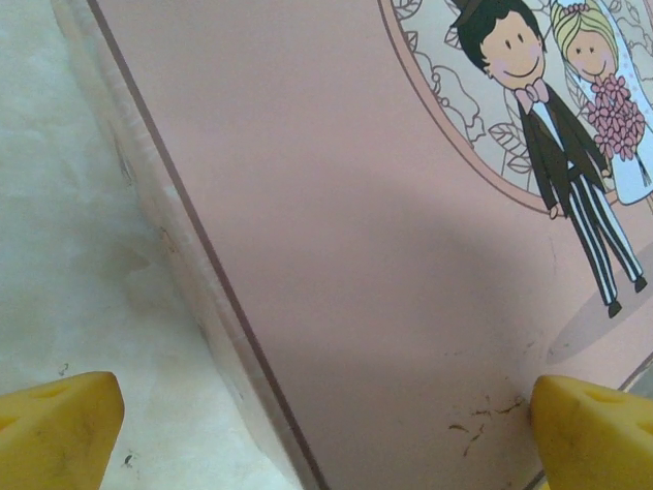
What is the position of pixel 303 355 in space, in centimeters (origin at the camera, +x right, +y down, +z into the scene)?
(-0.4, 2.1, 7.7)

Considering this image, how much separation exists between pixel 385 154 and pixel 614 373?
0.087 meters

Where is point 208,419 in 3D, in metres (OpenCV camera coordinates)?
(-0.043, 0.063, 0.145)

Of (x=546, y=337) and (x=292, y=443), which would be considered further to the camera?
(x=546, y=337)

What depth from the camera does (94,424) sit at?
85 millimetres

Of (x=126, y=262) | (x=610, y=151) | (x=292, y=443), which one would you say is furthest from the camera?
(x=126, y=262)

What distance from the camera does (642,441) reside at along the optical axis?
0.064 metres

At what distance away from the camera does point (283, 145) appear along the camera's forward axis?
8.2 centimetres

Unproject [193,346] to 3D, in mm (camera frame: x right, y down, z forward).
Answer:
(-48, 37, 147)

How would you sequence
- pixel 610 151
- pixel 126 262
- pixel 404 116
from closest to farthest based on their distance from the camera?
pixel 404 116, pixel 610 151, pixel 126 262

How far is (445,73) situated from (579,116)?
0.049 m

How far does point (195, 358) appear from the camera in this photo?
0.481ft

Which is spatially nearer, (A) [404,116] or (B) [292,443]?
(B) [292,443]

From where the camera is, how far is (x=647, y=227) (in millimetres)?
125

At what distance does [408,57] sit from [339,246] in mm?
52

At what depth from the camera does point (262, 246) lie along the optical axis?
0.077 meters

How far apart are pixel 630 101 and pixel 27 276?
8.06 inches

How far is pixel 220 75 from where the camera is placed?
79 millimetres

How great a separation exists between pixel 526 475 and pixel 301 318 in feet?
0.217

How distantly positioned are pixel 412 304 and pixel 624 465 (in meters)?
0.044

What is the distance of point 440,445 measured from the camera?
8.6 cm

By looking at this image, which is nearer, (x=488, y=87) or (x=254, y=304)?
(x=254, y=304)

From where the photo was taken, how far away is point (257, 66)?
3.25 inches
